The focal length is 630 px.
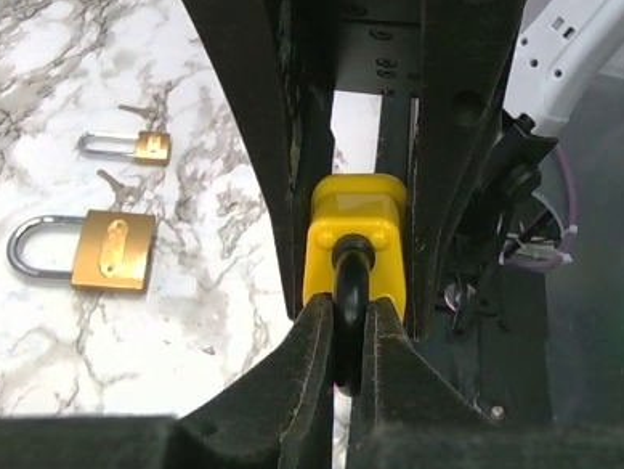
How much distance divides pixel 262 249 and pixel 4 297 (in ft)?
0.62

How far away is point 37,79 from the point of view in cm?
59.2

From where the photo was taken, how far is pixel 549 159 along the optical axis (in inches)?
24.90

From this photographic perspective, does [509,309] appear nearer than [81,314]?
No

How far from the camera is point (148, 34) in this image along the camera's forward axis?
0.65 meters

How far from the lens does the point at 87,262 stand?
48.0cm

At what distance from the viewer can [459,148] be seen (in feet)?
0.49

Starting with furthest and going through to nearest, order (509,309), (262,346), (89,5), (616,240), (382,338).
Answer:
(89,5) → (616,240) → (509,309) → (262,346) → (382,338)

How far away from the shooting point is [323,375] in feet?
0.32

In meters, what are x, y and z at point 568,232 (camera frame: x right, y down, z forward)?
(0.241, -0.002, 0.569)

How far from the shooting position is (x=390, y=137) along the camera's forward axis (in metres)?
0.62

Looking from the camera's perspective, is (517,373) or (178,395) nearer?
(178,395)

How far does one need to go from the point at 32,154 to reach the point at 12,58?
0.388 feet

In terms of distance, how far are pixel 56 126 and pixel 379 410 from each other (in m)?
0.55

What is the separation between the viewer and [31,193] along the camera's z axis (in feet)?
1.72

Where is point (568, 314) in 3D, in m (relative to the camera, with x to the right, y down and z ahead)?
(0.224, 0.070, 0.528)

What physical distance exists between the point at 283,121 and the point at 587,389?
0.43m

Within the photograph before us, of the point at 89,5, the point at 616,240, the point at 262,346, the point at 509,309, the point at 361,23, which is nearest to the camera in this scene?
the point at 361,23

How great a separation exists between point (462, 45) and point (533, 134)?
333 mm

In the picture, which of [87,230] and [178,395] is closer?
[178,395]

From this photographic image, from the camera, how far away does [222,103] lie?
60.8 cm

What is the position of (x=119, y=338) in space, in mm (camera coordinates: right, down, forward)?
(-137, 74, 467)

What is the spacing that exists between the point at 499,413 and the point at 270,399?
421 mm
